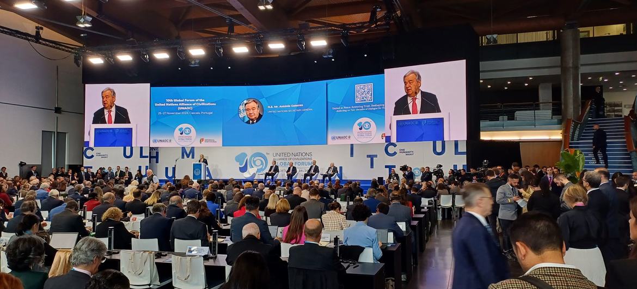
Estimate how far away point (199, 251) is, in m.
5.121
